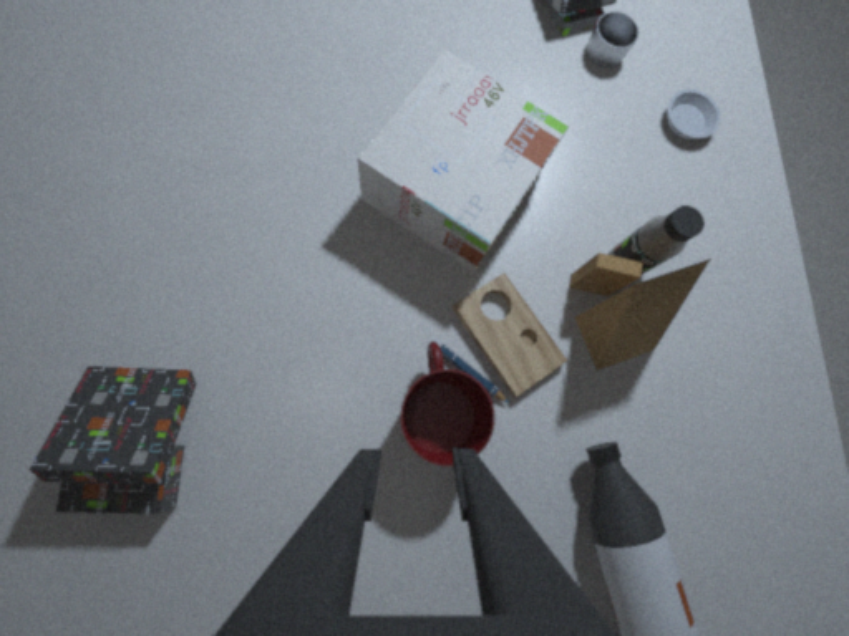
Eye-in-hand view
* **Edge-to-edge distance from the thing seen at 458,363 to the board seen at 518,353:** 0.9 cm
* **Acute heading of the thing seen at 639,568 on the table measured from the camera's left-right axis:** 76 deg
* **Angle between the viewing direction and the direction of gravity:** 13 deg
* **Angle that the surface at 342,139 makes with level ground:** 0 deg
